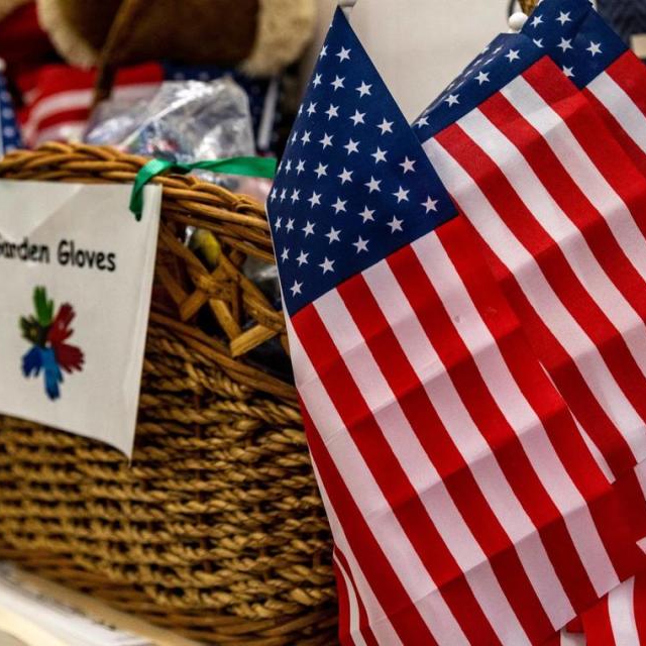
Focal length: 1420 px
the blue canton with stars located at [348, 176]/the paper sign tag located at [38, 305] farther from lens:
paper sign tag
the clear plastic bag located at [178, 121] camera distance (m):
1.411
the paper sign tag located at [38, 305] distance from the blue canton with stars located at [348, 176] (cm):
40.4
